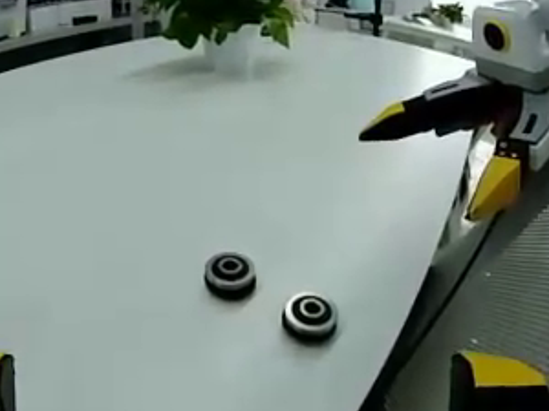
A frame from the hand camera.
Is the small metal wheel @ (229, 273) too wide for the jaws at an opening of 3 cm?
yes
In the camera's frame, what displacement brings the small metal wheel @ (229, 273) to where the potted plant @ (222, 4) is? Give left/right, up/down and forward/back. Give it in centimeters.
left: 4.5 cm, then up: 49.3 cm, then forward: 53.4 cm
